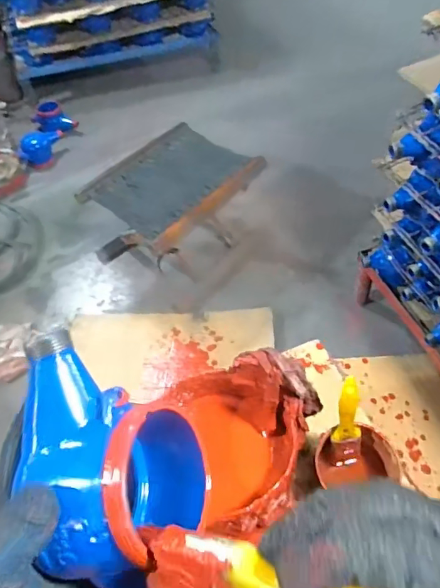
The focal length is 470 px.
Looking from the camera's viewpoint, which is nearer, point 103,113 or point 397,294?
point 397,294

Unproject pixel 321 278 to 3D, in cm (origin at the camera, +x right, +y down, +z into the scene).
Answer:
(24.3, -3.8, 112.4)

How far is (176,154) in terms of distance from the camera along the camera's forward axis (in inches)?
42.09

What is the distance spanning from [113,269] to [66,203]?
11.18 inches

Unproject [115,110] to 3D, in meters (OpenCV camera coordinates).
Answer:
(-0.373, -0.651, 1.663)

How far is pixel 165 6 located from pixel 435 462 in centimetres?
150.7

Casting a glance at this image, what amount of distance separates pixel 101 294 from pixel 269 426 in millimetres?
658

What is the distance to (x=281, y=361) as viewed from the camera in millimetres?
539

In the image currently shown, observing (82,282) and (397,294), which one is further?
(82,282)

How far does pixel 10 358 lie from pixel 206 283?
44.3 centimetres

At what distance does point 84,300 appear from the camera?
1.112 m

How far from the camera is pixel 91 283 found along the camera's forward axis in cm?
114.0

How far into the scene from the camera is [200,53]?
185.8 cm

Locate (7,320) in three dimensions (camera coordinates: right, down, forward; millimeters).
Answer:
(-482, 60, 1089)

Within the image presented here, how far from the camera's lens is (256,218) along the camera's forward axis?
1.201m

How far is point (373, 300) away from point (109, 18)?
121.9 cm

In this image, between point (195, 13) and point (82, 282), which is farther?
point (195, 13)

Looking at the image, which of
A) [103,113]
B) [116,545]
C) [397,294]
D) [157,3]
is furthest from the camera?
[103,113]

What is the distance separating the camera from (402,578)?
0.495 feet

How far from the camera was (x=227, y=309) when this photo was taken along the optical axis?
3.502 ft

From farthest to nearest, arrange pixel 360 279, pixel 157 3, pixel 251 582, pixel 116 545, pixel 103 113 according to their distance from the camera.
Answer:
pixel 103 113 → pixel 157 3 → pixel 360 279 → pixel 116 545 → pixel 251 582

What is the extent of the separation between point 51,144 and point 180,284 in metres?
0.684

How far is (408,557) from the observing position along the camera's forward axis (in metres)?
0.153
